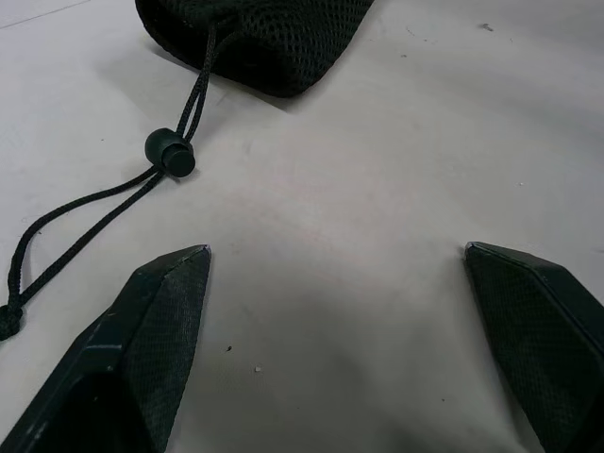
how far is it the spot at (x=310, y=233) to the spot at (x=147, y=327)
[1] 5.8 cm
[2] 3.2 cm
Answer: 1
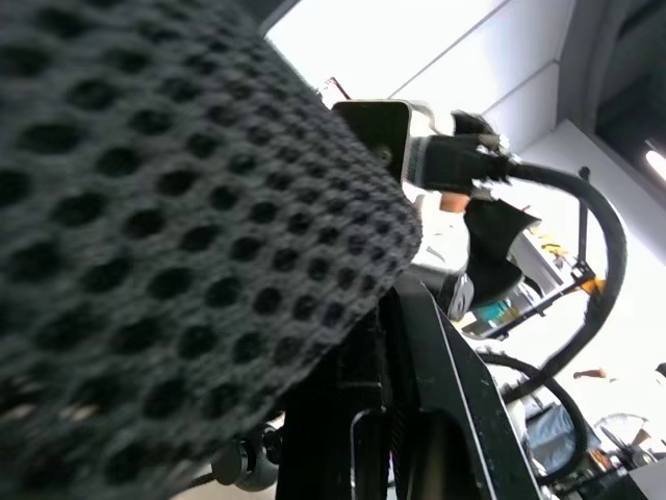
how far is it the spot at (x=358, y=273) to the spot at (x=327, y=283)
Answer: 0.6 cm
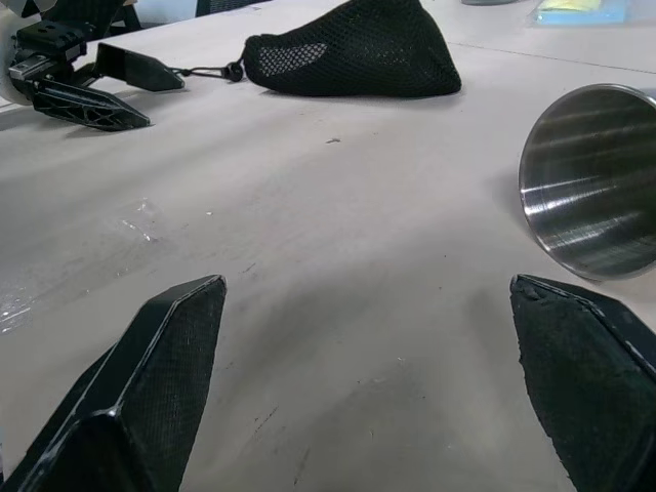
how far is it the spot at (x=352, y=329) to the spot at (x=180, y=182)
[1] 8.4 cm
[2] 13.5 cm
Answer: 2
